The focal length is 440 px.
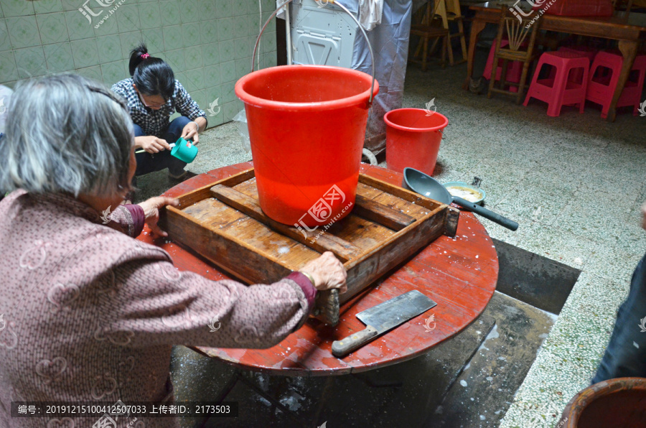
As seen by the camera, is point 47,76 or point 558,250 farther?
point 558,250

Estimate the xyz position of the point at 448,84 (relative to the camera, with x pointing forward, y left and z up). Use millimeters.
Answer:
(6473, -1836, 1899)

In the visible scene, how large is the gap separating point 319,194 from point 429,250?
1.56 ft

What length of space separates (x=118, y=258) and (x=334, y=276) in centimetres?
57

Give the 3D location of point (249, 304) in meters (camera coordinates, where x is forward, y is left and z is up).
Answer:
(1.07, 0.18, -0.22)

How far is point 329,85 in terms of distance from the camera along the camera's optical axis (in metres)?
1.75

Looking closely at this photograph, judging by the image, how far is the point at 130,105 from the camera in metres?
3.15

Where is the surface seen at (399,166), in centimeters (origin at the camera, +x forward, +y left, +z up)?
(386, -67, 42)

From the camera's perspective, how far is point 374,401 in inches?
81.7

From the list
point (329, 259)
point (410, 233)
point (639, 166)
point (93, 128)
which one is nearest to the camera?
point (93, 128)

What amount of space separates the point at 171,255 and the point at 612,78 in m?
5.62

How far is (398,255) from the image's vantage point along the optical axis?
1523 millimetres

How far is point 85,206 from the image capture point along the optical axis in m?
1.01

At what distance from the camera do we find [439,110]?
5520 millimetres

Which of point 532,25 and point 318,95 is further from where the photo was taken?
point 532,25

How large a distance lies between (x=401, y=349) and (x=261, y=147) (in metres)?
0.79

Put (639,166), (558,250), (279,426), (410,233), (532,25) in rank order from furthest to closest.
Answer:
(532,25) → (639,166) → (558,250) → (279,426) → (410,233)

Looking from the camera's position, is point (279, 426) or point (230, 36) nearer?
point (279, 426)

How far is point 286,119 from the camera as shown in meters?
1.38

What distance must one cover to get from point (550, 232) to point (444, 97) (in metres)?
3.30

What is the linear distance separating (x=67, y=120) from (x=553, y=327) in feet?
7.65

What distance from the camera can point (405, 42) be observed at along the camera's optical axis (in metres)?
3.88

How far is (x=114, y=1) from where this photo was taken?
3.70 meters
